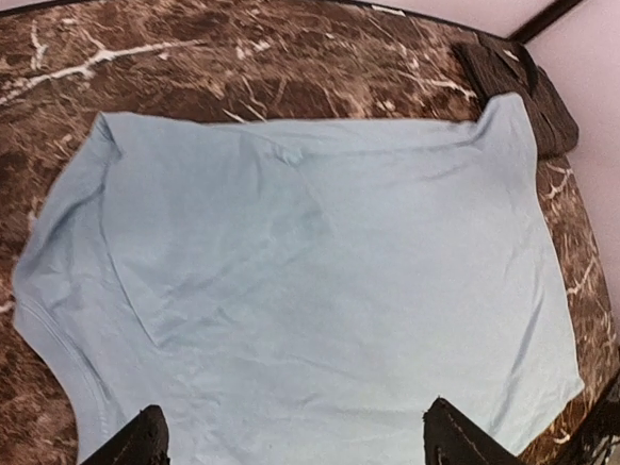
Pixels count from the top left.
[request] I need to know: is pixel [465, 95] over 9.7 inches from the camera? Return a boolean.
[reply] true
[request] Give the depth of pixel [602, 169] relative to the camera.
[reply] 0.586 meters or so.
